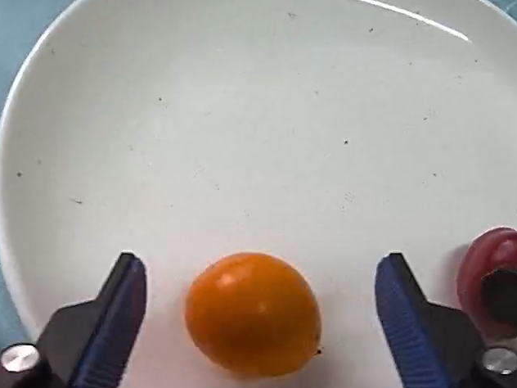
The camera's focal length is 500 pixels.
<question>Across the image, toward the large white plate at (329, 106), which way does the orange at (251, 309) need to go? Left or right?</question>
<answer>Right.</answer>
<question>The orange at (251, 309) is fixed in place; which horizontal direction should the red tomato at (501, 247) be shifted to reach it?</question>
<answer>Left.</answer>
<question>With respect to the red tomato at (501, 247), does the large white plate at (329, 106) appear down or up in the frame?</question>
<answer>Up.</answer>
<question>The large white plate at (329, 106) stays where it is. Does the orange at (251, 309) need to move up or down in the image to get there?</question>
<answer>Up.</answer>
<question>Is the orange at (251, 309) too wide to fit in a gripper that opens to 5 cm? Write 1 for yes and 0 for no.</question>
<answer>0</answer>
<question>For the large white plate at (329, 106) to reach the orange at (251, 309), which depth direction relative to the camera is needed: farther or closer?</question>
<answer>Closer.</answer>
